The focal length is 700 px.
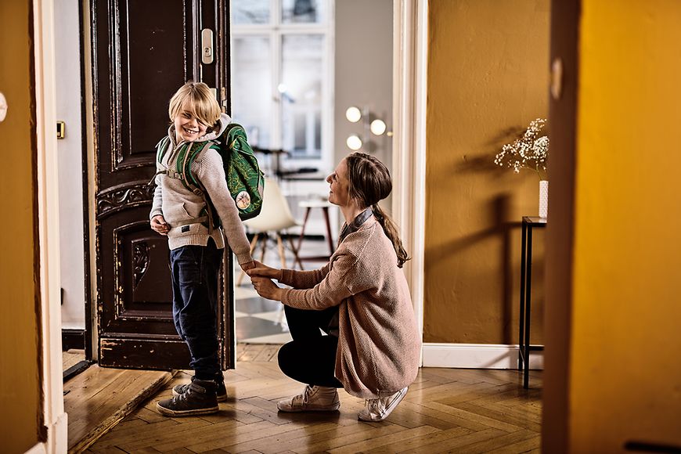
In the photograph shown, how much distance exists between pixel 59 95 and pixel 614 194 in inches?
120

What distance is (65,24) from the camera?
3625 millimetres

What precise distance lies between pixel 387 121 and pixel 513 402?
184 inches

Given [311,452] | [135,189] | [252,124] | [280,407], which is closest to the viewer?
[311,452]

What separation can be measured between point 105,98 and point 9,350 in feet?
5.39

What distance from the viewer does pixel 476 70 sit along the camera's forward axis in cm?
346

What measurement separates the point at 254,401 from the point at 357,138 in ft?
14.8

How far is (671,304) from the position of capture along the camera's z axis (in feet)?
4.78

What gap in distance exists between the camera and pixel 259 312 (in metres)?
4.93

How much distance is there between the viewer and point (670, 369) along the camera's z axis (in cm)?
146

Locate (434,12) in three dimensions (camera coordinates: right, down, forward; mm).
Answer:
(464, -1056, 3453)

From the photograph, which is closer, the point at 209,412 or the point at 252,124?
the point at 209,412

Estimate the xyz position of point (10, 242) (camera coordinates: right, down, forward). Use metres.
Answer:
(-0.95, 0.04, 2.03)

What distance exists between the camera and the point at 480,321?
3564mm

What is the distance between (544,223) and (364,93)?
14.9 feet

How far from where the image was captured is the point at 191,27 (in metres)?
3.24

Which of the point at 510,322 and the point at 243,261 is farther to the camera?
the point at 510,322

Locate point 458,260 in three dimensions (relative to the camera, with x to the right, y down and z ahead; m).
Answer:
(0.59, 0.17, 3.54)

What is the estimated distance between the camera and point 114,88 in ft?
10.9

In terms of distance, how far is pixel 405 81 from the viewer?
3.48 meters

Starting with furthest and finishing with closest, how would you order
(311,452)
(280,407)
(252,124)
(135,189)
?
(252,124) > (135,189) > (280,407) > (311,452)

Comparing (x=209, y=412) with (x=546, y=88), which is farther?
(x=546, y=88)

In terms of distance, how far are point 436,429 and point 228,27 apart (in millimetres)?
2025
